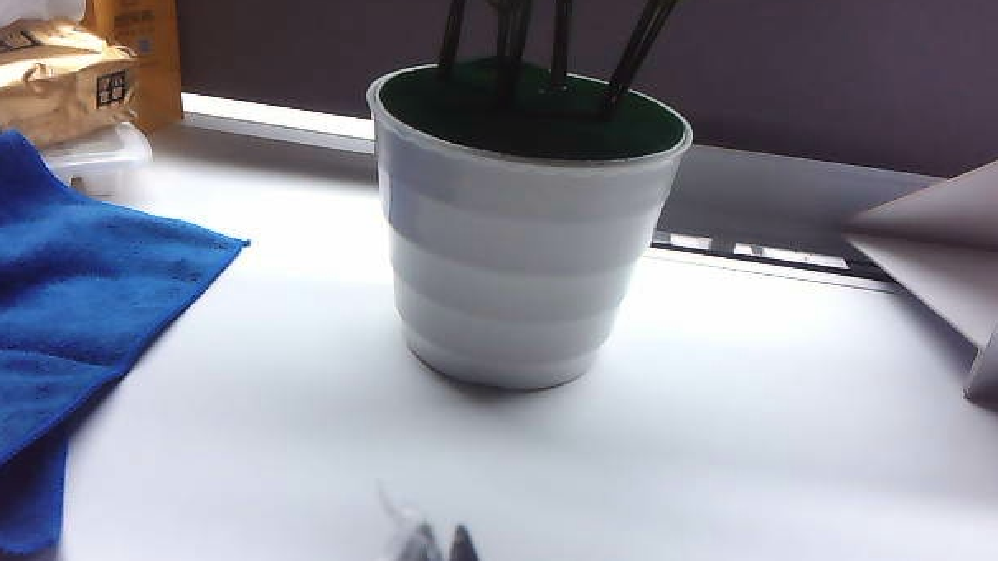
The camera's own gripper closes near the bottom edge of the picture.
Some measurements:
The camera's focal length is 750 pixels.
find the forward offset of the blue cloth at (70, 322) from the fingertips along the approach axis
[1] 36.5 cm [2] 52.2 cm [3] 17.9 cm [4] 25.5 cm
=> [4] 25.5 cm
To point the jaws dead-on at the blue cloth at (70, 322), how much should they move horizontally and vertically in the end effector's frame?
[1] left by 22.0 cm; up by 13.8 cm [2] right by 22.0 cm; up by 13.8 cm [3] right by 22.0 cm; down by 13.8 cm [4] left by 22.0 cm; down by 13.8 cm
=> [4] left by 22.0 cm; down by 13.8 cm
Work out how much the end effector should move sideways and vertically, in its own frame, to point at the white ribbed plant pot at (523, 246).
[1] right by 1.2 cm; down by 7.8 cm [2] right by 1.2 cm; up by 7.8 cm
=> [1] right by 1.2 cm; down by 7.8 cm
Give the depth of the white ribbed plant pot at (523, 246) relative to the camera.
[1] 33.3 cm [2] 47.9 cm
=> [1] 33.3 cm
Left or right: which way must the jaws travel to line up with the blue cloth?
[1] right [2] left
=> [2] left
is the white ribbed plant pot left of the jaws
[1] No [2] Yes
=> [1] No
